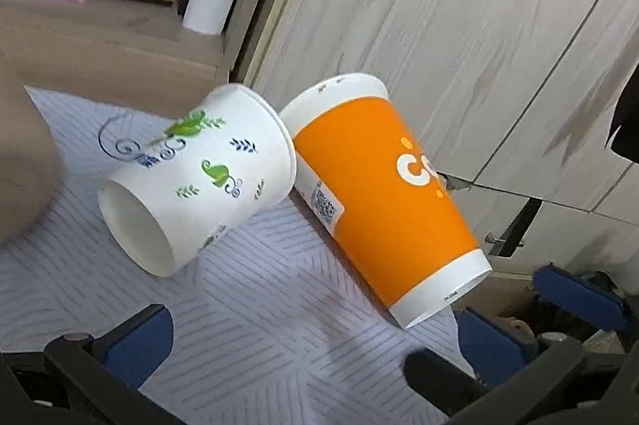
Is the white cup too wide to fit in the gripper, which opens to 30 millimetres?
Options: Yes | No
Yes
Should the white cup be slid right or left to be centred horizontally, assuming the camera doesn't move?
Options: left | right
right
